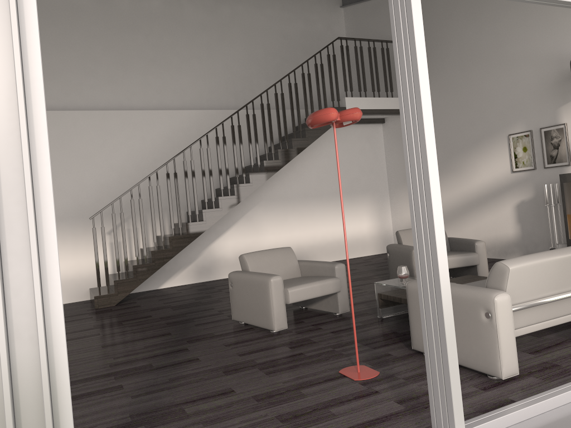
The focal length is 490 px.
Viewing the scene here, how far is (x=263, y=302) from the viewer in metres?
4.66

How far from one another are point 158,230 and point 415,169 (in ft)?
21.9

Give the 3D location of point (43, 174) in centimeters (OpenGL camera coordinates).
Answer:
(-74, 6, -152)

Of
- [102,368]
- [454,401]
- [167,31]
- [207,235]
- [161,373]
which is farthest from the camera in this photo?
[167,31]

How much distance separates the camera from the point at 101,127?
26.2ft

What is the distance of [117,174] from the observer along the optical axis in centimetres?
806

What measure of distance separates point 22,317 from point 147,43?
345 inches

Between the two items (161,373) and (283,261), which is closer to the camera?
(161,373)

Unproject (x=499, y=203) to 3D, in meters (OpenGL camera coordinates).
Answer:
(3.38, -0.13, -7.81)

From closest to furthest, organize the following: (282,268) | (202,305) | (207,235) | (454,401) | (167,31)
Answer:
(454,401) < (282,268) < (202,305) < (207,235) < (167,31)

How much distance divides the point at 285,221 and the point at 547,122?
15.2 feet

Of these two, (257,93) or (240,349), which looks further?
(257,93)

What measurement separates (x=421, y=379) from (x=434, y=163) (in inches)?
64.5

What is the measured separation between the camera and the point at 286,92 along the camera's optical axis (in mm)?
10586

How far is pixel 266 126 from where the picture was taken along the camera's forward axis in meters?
9.24

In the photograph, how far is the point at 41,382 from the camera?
148 centimetres

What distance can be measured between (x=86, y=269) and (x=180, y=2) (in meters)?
5.43

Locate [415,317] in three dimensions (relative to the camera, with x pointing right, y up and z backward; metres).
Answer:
(0.94, -0.89, -3.58)

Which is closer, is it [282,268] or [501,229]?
[282,268]

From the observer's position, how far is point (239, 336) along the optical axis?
4618 millimetres

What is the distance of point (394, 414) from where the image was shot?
8.78 ft

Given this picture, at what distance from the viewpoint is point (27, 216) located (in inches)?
58.6

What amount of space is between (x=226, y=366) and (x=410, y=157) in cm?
235
